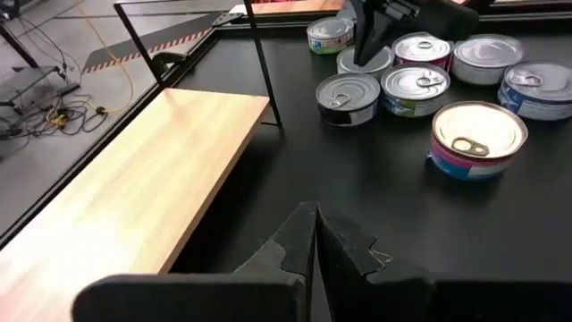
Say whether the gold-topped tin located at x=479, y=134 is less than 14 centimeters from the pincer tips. no
